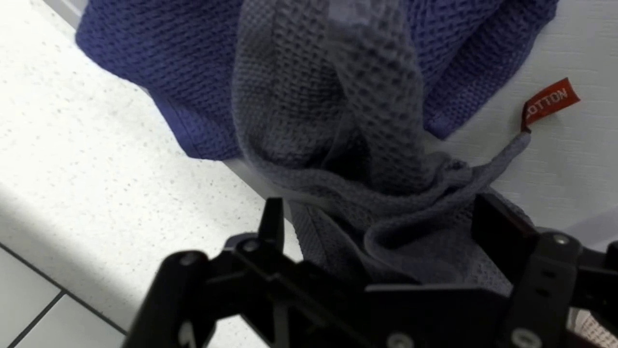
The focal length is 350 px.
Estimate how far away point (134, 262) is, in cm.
34.0
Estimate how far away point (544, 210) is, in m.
0.23
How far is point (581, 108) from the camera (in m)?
0.20
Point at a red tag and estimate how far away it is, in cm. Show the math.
Position in the image: (551, 103)
Edge pixels: (537, 93), (550, 114)
Apparent size = √((550 - 537)² + (114 - 93)²) = 25 px
Physical size ≈ 1.3 cm
Depth = focal length · physical size / apparent size = 350 · 1.3 / 25 = 18.2 cm
